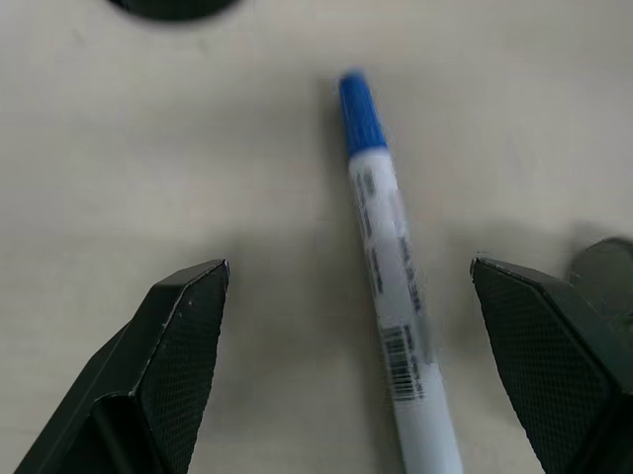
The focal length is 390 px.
1. Which one's further back, pixel (92, 385) or the blue-capped marker seen at (388, 286)?
Looking at pixel (92, 385) and the blue-capped marker seen at (388, 286), the one further back is the blue-capped marker seen at (388, 286).
2. Which one's further back, pixel (358, 287) or pixel (577, 304)?
Looking at pixel (358, 287) and pixel (577, 304), the one further back is pixel (358, 287).
3. Which one's further back, pixel (188, 387) or pixel (210, 213)?
Looking at pixel (188, 387) and pixel (210, 213), the one further back is pixel (210, 213).
4. Which one's further back, pixel (341, 432) or pixel (564, 447)?
Looking at pixel (341, 432) and pixel (564, 447), the one further back is pixel (341, 432).
